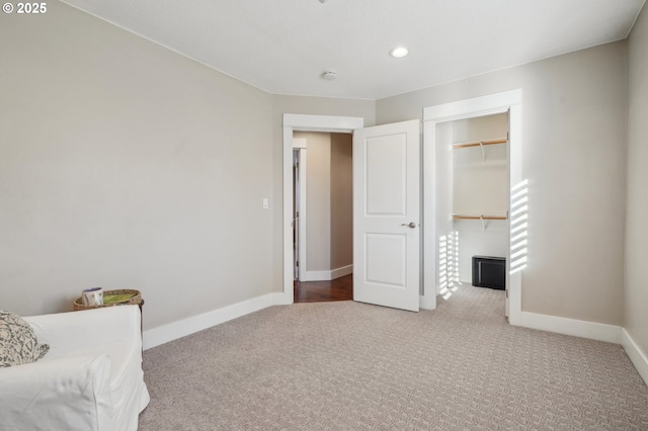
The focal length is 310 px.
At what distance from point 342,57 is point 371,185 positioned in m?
1.46

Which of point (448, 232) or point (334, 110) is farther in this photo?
point (448, 232)

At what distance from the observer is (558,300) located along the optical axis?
110 inches

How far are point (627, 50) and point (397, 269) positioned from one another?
2.72m

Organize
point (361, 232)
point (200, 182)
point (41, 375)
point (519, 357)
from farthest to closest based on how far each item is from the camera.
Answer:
point (361, 232) > point (200, 182) > point (519, 357) > point (41, 375)

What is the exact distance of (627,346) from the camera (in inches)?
92.7

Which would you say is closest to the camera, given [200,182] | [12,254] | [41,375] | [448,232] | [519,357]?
[41,375]

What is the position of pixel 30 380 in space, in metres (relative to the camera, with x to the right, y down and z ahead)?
(-0.98, 0.55, 1.04)

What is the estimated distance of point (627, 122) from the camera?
2.49 meters

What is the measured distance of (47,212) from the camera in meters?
1.97

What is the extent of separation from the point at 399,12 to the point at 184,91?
74.3 inches

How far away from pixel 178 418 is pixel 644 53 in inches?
146

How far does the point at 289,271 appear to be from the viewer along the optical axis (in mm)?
3742

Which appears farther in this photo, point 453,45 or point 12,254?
point 453,45

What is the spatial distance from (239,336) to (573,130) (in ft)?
11.3

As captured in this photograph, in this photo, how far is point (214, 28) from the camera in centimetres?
236

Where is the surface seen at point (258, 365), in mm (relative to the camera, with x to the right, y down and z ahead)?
(-463, 1067, 2207)

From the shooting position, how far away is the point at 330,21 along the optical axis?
2268 mm

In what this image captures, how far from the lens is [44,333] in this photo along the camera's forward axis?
1.51 m

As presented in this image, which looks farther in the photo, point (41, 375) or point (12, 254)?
point (12, 254)

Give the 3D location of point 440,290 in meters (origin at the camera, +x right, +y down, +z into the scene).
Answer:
(1.57, 1.01, 4.17)

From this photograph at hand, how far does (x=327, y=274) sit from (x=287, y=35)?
3.50 metres

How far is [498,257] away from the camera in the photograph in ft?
14.6
